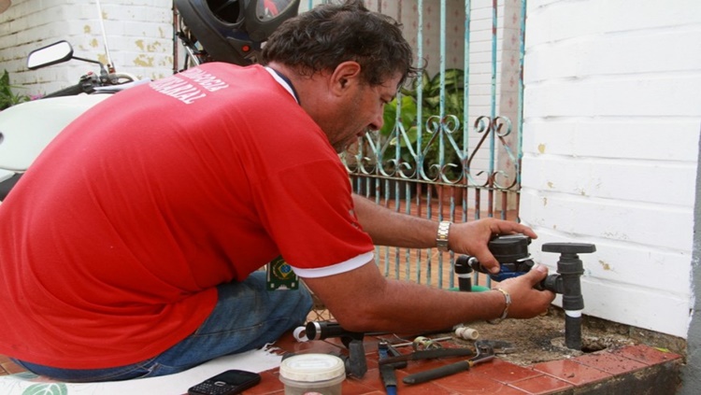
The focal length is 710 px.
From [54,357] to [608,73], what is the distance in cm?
206

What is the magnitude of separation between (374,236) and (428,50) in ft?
21.6

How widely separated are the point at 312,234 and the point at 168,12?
456cm

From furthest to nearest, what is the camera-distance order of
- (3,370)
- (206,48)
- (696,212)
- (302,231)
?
(206,48), (3,370), (696,212), (302,231)

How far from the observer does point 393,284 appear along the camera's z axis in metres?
2.12

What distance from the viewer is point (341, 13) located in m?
2.24

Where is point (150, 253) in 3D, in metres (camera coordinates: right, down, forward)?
(-0.57, 0.16, 2.04)

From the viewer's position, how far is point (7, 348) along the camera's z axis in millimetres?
2117

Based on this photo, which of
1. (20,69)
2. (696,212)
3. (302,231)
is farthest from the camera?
(20,69)

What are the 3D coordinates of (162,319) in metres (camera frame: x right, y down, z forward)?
(-0.57, 0.37, 2.14)

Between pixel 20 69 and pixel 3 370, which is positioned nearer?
pixel 3 370

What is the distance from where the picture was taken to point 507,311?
7.88 feet

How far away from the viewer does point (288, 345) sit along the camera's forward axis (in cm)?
257

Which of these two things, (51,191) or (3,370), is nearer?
(51,191)

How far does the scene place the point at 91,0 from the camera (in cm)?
570

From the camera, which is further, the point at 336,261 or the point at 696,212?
the point at 696,212

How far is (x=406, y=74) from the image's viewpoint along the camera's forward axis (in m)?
2.36

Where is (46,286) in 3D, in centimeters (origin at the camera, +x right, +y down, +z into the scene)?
(-87, 25, 202)

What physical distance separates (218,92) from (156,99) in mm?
190

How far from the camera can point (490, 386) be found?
2.16 metres

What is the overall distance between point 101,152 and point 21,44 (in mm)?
5397

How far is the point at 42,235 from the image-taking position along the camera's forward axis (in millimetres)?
2004

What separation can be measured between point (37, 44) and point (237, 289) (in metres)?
4.93
